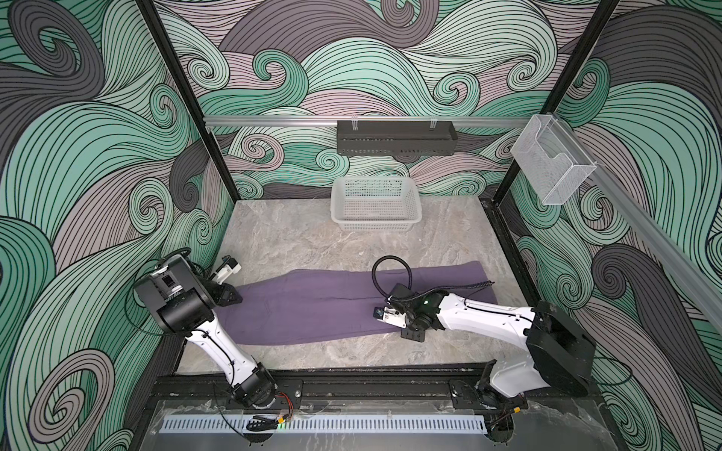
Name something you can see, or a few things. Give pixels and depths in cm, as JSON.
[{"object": "white slotted cable duct", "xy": [435, 427], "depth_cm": 70.4}, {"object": "white perforated plastic basket", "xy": [357, 203], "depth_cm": 121.9}]
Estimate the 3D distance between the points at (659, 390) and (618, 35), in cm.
86.9
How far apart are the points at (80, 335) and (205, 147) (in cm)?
69.5
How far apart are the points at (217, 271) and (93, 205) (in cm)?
34.6
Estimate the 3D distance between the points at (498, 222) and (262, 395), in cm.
110.0
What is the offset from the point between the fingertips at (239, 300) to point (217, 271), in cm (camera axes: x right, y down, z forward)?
-3.5, -10.9, -7.3
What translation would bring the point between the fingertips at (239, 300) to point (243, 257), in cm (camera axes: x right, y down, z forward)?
-3.7, -12.7, 12.4
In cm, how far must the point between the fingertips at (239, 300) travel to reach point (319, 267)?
29.2
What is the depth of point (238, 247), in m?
1.077
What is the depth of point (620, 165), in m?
0.704
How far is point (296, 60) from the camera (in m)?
0.838
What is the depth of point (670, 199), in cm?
59.1
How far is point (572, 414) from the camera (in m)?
0.713
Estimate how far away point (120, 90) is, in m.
0.663
